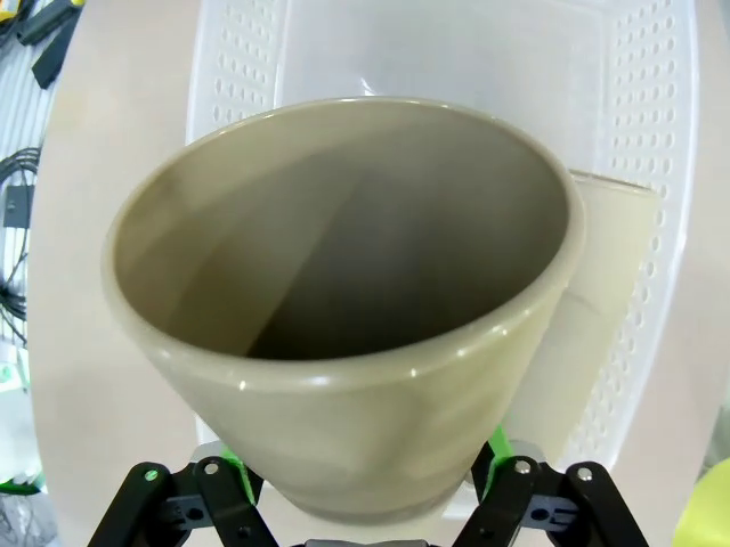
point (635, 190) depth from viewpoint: 4.8 inches
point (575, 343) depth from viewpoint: 5.6 inches
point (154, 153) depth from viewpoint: 10.2 inches
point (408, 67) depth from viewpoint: 9.4 inches
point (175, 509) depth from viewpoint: 3.4 inches
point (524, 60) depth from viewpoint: 9.1 inches
